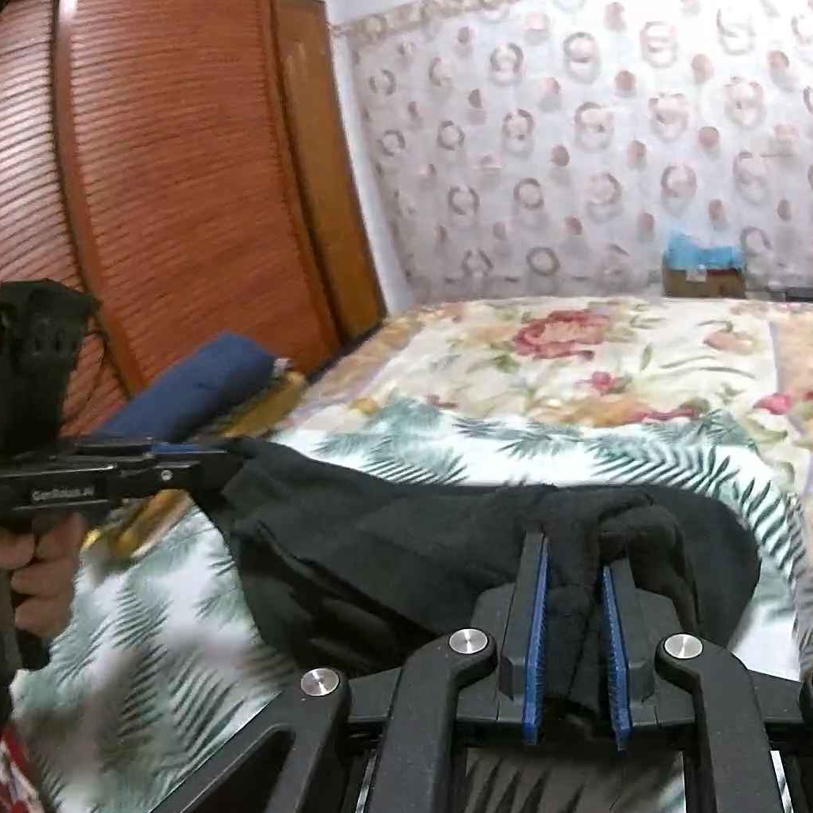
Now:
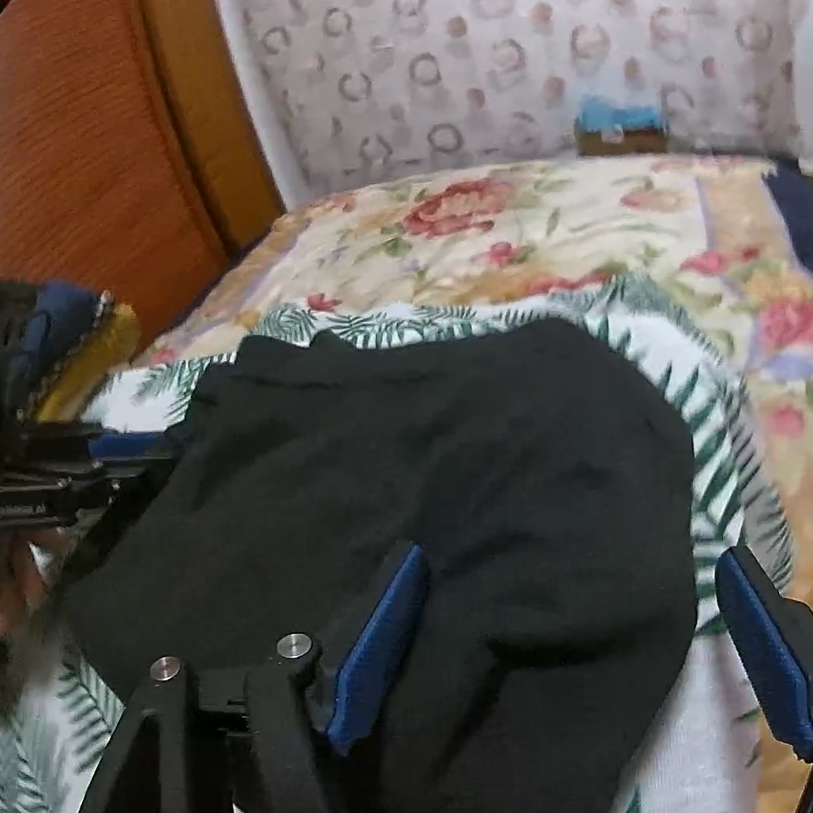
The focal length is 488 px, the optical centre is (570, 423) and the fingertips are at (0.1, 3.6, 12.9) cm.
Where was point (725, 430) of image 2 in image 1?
[786, 535]
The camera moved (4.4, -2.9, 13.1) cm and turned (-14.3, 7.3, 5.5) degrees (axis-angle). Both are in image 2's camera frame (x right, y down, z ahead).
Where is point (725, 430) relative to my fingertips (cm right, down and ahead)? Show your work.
Match in image 1: (786, 535)
Lens distortion: too large to triangulate
Depth by eye ≈ 18.5 cm
Right of the camera ≈ 6.1 cm
Down from the camera ≈ 0.3 cm
Offset = (right, down, depth) - fingertips = (6.1, 0.3, 18.5) - (0.1, 3.6, 12.9) = (6.0, -3.3, 5.6) cm
If I closed now, would that point be between the fingertips? no
